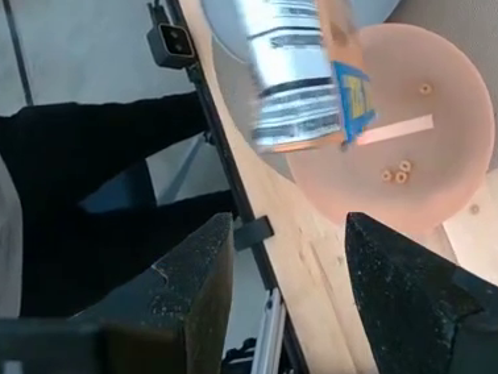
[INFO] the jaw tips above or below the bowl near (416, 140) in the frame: below
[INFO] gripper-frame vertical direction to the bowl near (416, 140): down
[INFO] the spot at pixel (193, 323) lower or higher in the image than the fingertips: lower
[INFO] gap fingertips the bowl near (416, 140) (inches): 11.3
